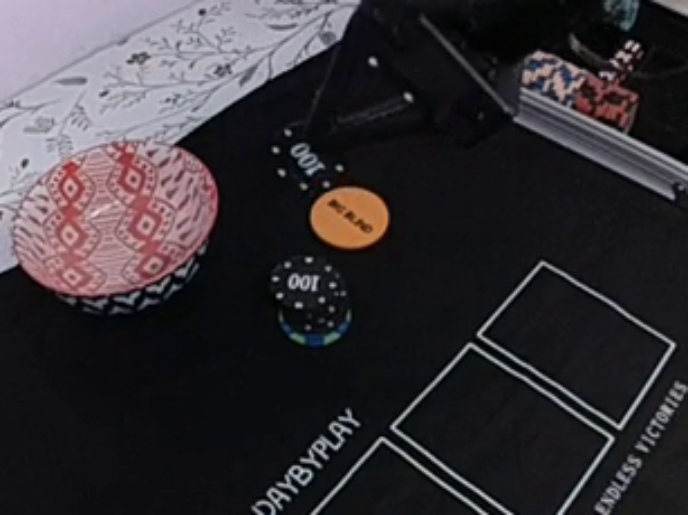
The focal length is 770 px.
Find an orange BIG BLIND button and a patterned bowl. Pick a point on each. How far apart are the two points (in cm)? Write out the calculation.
Orange BIG BLIND button: at (348, 216), depth: about 47.0 cm
Patterned bowl: at (113, 227), depth: about 44.9 cm
Difference across the image: about 14.4 cm
Depth difference = 47.0 - 44.9 = 2.1 cm
Straight-line distance = sqrt(difference across the image^2 + depth difference^2) = sqrt(14.4^2 + 2.1^2) = 14.6 cm
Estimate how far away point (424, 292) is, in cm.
43.8
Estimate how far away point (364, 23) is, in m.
0.28
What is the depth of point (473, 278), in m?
0.45
